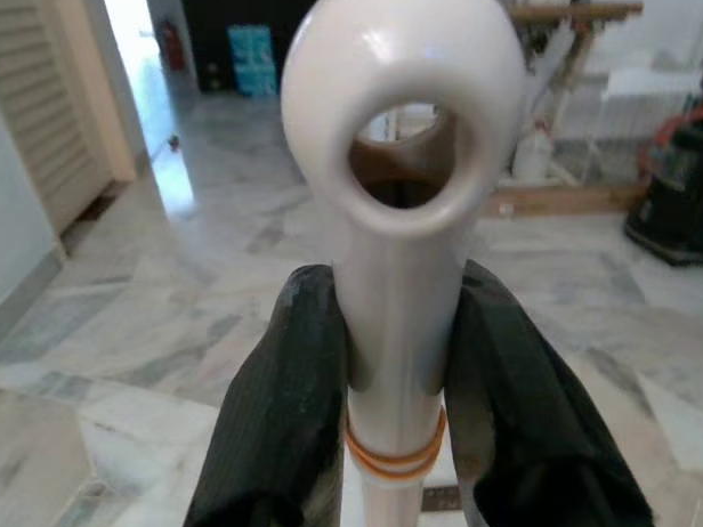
the spot at pixel (701, 399) camera distance: 105.2 cm
the spot at pixel (40, 434) camera distance: 100.6 cm
the white broom handle seen at (398, 269) camera distance: 6.7 cm
